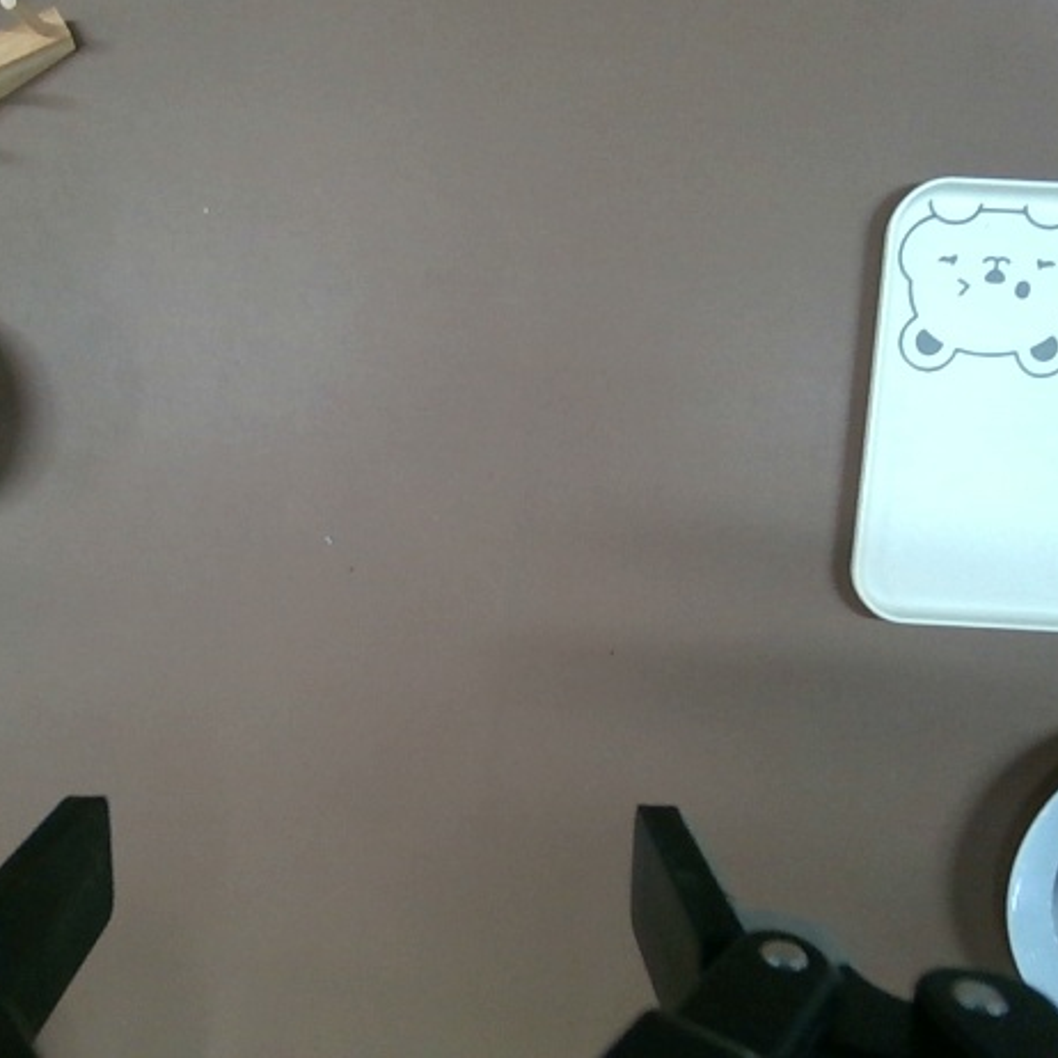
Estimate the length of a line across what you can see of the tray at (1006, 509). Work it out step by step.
Real size ~ 26.8 cm
Opposite edges: (1002, 626), (1023, 182)
Apparent size = sqrt((1023 - 1002)**2 + (626 - 182)**2) = 444 px
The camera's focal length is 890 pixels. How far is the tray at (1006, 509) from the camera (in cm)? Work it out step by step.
Distance from the camera = focal length * real size / apparent size = 890 * 26.8 / 444 = 53.7 cm
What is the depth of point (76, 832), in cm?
13.7
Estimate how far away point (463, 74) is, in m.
0.530
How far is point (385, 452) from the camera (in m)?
0.554
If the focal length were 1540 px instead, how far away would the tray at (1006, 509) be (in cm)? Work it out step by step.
Distance from the camera = focal length * real size / apparent size = 1540 * 26.8 / 444 = 93.0 cm
